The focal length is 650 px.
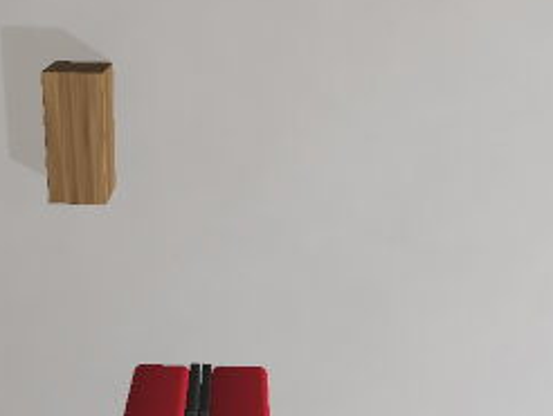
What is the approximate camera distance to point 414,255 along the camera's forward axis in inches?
12.55

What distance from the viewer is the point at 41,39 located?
26.4cm

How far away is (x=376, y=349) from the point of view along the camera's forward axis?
33.9cm

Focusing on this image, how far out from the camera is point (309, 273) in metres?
0.319

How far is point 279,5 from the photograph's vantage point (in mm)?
266

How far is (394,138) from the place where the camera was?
0.964ft

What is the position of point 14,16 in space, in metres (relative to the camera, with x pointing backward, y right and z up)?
(-0.259, -0.111, 0.080)

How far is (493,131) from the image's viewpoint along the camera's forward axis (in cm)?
29.6

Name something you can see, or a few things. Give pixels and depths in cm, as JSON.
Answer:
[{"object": "block", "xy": [79, 131], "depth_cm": 25.8}]

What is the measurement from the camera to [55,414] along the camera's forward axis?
0.341m
